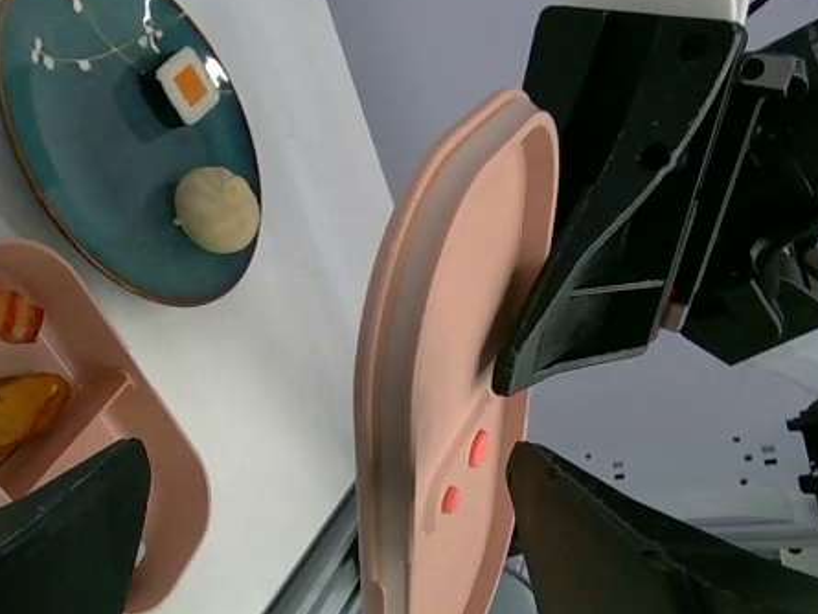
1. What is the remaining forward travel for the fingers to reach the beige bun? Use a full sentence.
Projected onto the approach axis, the distance from the fingertips to the beige bun comes to 28.5 cm.
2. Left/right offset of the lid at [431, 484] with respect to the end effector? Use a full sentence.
With respect to the gripper tips, the lateral displacement of the lid is 2.2 cm right.
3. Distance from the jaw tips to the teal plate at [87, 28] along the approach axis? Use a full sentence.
In the gripper's forward direction, the gap from the tips to the teal plate measures 34.0 cm.
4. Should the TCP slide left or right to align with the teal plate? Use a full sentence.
To center on the teal plate, the arm must translate left.
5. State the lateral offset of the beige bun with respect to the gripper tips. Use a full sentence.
Lining my fingers up with the beige bun takes a sideways move of 7.8 cm left.
